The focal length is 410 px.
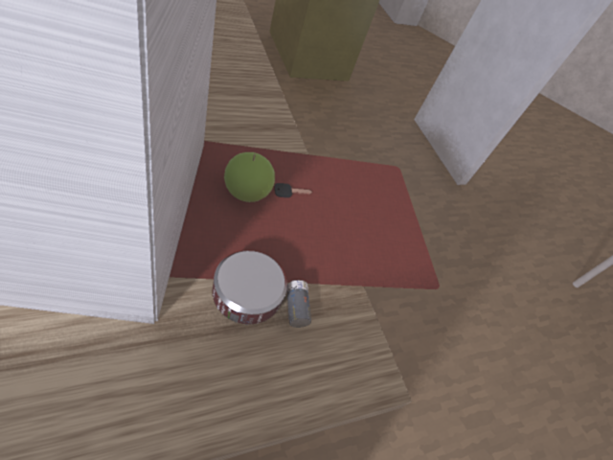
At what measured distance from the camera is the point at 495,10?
174.1cm

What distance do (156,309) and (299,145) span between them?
38.1cm

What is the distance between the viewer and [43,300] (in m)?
0.410

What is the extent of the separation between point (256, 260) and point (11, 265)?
237 millimetres

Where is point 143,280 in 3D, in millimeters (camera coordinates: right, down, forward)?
(-150, 46, 378)

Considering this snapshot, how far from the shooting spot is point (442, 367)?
1.383m

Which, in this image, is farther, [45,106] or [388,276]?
[388,276]

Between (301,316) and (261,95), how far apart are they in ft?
1.501

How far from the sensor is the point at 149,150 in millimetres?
262

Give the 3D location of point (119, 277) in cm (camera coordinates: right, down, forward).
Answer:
(-17.1, 4.3, 37.4)

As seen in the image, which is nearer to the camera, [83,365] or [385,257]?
[83,365]

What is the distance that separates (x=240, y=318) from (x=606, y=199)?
257.4 cm

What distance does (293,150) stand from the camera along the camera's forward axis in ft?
2.246

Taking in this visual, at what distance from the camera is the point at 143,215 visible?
306 millimetres

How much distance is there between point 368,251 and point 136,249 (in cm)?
34.1

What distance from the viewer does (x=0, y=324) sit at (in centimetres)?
40.7

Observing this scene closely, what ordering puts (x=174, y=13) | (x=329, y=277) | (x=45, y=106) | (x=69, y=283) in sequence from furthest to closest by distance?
(x=329, y=277) > (x=69, y=283) > (x=174, y=13) > (x=45, y=106)

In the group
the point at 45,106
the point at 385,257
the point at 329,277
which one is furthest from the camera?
the point at 385,257

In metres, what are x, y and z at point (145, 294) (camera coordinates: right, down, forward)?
(-0.157, 0.063, 0.398)

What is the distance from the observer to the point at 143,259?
13.82 inches

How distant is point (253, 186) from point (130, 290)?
215 millimetres

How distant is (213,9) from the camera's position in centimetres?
45.5
